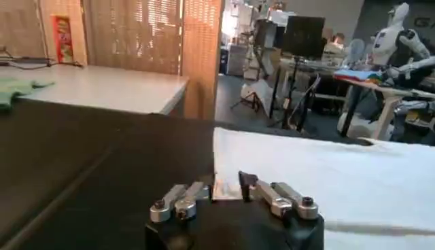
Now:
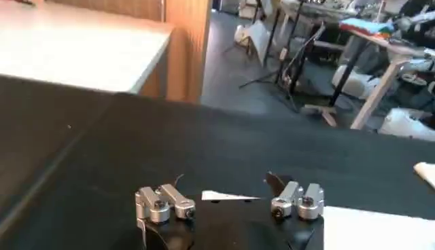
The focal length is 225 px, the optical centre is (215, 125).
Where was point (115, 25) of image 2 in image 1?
[142, 77]
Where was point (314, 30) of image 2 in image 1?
[311, 81]
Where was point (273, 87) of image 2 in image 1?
hidden
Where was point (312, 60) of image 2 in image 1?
[316, 111]
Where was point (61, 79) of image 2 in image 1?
[108, 106]
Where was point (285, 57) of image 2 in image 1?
[288, 106]
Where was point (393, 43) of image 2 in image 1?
[382, 86]
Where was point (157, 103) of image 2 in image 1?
[181, 119]
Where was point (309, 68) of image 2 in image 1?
[313, 117]
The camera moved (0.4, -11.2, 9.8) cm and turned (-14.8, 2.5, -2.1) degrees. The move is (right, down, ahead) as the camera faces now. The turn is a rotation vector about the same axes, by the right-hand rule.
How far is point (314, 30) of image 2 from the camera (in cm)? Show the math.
Match in image 1: (311, 81)
Lens distortion: small
With the camera's turn undone = (311, 81) rotated by (14.8, -2.5, 2.1) degrees = (310, 21)
Disparity in y = 21 - 30 = -9 px, too small to triangulate
Estimated depth ≈ 198.5 cm
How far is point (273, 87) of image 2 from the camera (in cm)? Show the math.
Match in image 1: hidden, so can't triangulate
Estimated depth ≈ 259.1 cm
